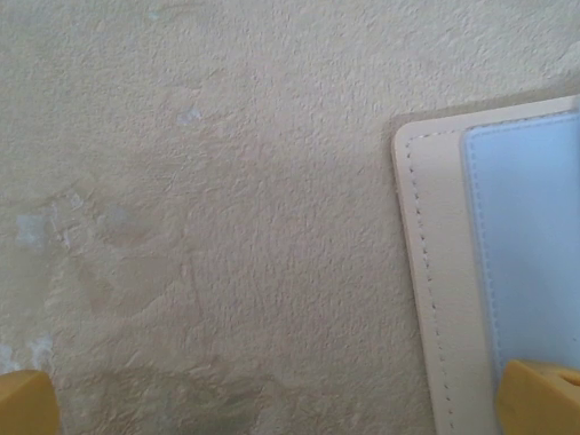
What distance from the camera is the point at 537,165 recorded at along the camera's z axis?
3.94 inches

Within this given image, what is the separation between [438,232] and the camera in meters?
0.10

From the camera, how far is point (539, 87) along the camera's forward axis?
101 mm

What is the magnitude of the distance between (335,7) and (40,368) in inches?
4.17

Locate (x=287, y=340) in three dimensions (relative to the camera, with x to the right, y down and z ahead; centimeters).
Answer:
(-0.1, 2.8, 10.0)

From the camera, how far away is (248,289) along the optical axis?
0.328 ft

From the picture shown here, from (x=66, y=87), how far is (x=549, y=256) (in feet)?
0.37

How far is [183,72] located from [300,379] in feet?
0.24

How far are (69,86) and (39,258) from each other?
40 millimetres

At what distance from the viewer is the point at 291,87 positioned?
0.328 ft

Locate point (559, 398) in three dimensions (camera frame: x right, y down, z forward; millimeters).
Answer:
(45, 30, 75)

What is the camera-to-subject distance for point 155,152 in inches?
3.91

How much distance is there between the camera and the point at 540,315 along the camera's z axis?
9.9 centimetres

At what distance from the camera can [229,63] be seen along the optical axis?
100mm

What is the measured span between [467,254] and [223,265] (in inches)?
2.13

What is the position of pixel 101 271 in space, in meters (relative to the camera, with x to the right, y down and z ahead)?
(-0.043, 0.012, 0.099)

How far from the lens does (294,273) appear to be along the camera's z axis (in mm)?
100

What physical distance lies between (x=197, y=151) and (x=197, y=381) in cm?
5.2
